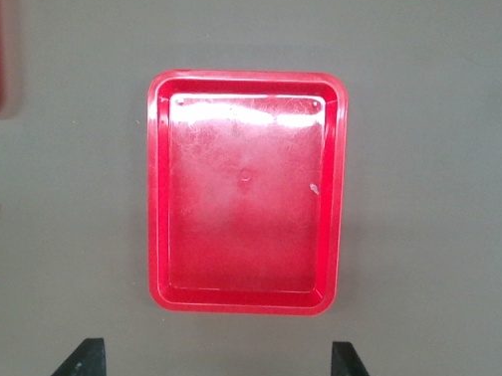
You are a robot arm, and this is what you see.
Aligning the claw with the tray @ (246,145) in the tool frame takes 1.3 centimeters to the right and 10.5 centimeters up.
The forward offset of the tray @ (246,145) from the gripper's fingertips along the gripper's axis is 39.6 centimeters.
